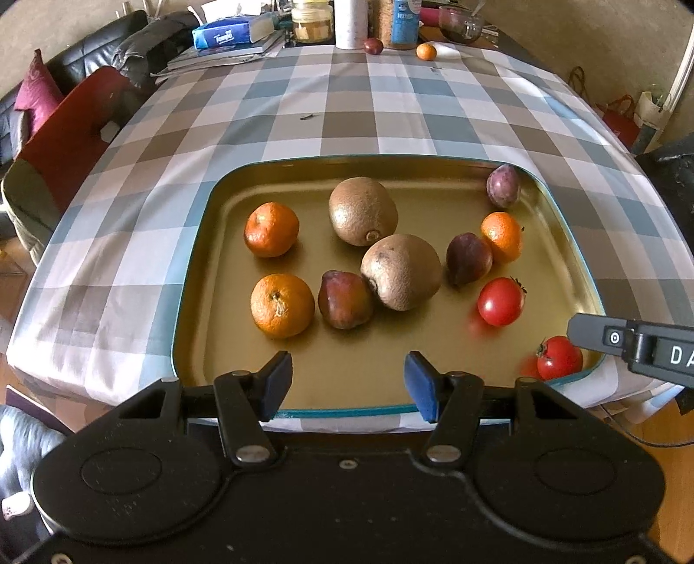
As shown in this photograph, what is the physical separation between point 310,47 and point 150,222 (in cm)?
51.4

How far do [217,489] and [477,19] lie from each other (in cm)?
75.8

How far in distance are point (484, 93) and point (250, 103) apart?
365 millimetres

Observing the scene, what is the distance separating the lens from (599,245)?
267 mm

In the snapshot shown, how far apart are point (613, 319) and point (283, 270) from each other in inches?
8.89

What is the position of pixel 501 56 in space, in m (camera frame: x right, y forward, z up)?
(0.331, 0.526, 0.498)

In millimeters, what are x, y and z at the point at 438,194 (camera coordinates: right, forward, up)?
(83, 292, 84)

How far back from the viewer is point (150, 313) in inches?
9.16

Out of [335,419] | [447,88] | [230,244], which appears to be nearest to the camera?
[335,419]

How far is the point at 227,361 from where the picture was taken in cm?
21.1

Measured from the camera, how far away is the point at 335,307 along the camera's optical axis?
0.206m

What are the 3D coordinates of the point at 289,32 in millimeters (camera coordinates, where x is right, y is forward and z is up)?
(-148, 597, 602)

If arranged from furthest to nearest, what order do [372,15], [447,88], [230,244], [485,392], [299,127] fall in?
[372,15]
[447,88]
[299,127]
[230,244]
[485,392]

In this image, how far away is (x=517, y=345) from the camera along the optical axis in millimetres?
217

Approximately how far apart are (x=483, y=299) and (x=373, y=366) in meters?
0.090

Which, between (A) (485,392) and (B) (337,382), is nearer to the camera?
(A) (485,392)

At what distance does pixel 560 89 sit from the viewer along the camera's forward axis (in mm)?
488

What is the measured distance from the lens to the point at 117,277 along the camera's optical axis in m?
0.252

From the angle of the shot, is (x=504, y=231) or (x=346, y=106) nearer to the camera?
(x=504, y=231)

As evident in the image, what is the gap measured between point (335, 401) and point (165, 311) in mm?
156

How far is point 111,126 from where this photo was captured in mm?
464

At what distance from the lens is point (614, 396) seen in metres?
0.191

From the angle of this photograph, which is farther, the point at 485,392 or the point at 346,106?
the point at 346,106
